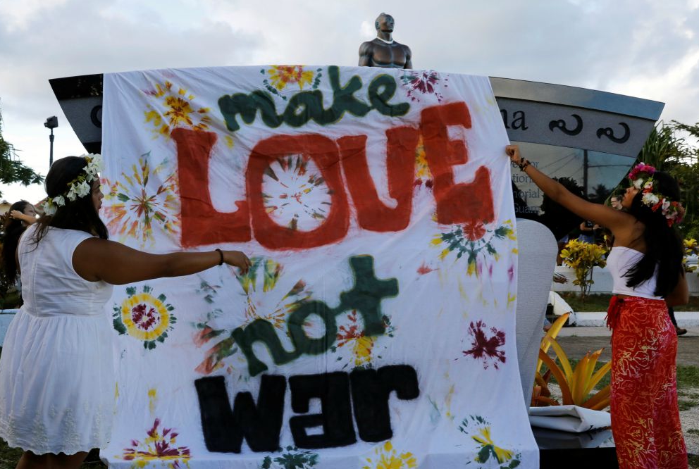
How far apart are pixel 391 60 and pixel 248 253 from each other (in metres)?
1.73

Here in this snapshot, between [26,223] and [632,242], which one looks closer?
[632,242]

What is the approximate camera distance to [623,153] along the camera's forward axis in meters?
4.65

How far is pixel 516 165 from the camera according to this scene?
15.0 feet

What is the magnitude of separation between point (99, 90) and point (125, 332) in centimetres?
147

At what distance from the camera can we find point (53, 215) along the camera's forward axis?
2800mm

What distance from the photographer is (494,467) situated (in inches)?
150

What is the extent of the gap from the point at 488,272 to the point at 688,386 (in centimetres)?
393

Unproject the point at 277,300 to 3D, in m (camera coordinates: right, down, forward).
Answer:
(-0.42, 0.38, 4.04)

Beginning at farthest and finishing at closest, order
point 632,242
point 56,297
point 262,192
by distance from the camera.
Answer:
point 262,192, point 632,242, point 56,297

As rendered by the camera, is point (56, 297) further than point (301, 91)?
No

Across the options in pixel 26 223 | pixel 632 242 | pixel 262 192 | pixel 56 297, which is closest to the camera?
pixel 56 297

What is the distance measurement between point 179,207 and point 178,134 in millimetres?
441

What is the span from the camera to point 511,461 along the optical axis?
381cm

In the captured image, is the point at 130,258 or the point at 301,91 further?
the point at 301,91

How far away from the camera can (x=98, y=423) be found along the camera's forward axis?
271cm

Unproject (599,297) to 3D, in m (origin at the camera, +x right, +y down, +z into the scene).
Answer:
(5.41, 1.37, 15.01)

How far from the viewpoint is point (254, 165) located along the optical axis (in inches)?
164

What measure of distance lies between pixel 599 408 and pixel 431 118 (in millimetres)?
2257

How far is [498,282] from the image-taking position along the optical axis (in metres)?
4.17

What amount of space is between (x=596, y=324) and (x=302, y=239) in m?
9.21

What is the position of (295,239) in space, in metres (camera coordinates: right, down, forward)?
(-0.32, 0.03, 4.11)

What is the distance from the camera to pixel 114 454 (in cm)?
364
